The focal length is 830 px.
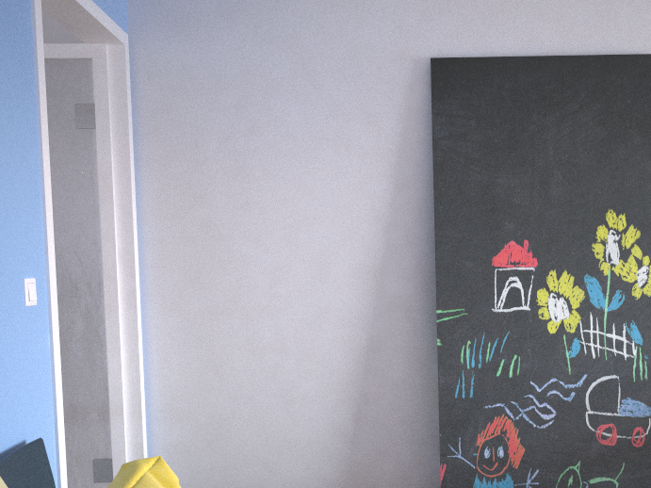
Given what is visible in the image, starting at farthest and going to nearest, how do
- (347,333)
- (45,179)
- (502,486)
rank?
1. (347,333)
2. (502,486)
3. (45,179)

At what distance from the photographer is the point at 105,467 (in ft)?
11.8

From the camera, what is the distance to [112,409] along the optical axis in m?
3.58

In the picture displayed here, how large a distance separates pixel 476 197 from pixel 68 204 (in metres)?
1.72

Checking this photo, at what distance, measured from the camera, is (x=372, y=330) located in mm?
3658

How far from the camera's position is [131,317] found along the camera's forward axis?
142 inches

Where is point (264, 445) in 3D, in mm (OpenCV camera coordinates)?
(-274, 895, 3670)

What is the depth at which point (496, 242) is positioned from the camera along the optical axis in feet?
11.6

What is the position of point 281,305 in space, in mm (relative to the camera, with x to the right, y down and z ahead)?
(-194, 272, 3678)

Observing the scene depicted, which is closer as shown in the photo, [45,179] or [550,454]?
[45,179]

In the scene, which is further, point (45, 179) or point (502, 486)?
point (502, 486)

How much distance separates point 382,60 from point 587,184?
102cm

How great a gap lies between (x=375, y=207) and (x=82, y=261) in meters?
1.27

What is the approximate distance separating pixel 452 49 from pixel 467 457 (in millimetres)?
1747

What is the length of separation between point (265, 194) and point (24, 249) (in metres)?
1.37

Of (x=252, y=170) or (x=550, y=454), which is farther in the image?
(x=252, y=170)

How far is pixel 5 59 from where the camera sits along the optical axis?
244 centimetres

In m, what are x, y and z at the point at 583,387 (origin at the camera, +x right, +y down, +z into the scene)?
(1.09, 0.61, 3.44)

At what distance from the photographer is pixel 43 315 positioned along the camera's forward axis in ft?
8.54

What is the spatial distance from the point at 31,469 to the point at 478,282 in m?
1.96

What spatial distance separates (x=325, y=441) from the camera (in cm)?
366

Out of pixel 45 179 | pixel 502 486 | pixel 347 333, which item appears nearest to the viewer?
pixel 45 179

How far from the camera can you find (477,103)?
360 cm
